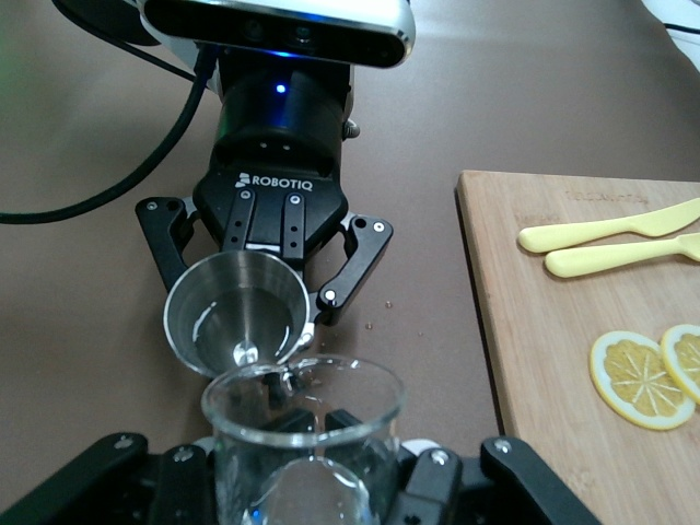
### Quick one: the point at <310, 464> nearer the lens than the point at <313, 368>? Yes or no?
yes

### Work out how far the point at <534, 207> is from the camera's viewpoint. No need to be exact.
0.33 metres

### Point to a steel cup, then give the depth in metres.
<234, 311>, 0.15 metres

